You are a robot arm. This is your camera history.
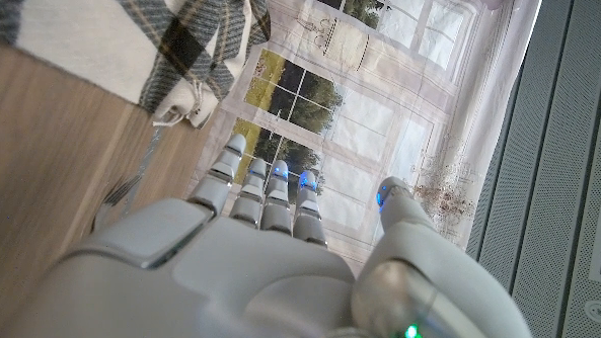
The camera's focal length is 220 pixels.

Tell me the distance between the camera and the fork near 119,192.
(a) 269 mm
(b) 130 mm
(a)
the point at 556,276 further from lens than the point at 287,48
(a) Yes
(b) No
(a)
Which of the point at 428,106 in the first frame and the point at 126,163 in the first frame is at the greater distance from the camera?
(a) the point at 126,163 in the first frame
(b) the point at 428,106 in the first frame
(b)
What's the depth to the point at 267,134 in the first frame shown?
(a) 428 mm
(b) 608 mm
(b)
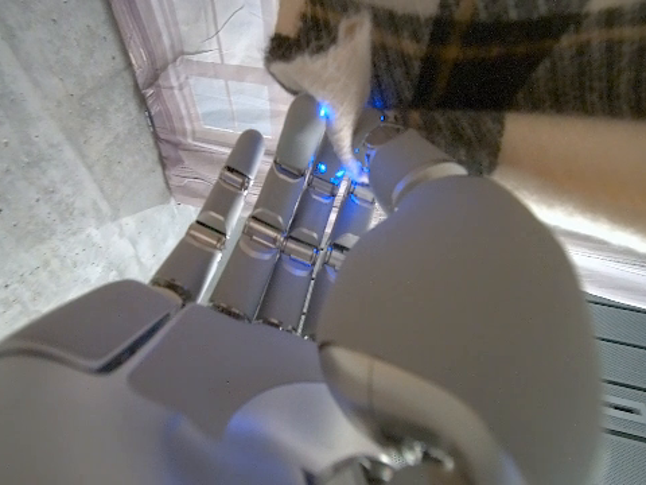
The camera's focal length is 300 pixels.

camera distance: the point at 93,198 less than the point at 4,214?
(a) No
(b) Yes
(a)
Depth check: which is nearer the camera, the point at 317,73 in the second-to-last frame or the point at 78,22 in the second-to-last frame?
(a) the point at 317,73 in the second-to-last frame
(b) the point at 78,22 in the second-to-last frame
(b)
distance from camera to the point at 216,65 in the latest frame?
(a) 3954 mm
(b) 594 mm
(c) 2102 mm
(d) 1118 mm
(b)
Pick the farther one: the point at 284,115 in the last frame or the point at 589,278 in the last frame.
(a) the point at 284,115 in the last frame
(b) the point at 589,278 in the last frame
(b)
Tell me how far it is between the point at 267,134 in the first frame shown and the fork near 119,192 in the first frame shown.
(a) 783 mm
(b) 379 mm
(b)
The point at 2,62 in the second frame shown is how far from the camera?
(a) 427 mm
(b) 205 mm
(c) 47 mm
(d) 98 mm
(a)
